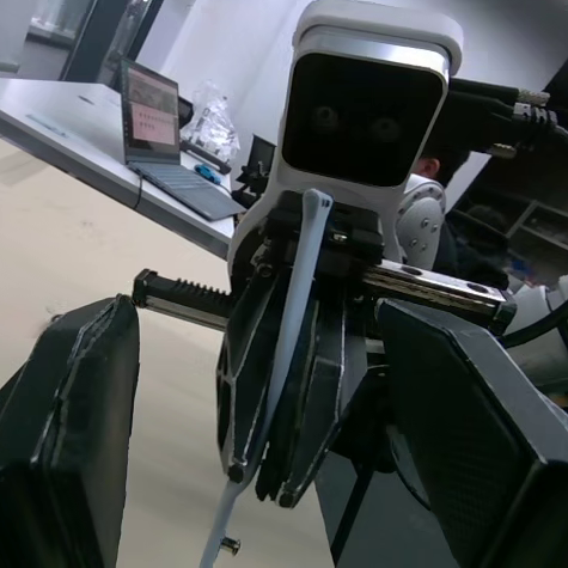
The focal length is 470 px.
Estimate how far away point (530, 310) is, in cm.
30.1
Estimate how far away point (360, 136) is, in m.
0.137
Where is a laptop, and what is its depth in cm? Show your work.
Pixel: (150, 95)
Opposite edges: (120, 67), (200, 215)
Size in pixels = √((200 − 120)² + (215 − 67)²) = 168 px
True size ≈ 35.2 cm
Depth = focal length × true size ÷ size in pixels = 470 × 35.2 ÷ 168 = 98.5 cm
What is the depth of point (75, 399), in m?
0.061
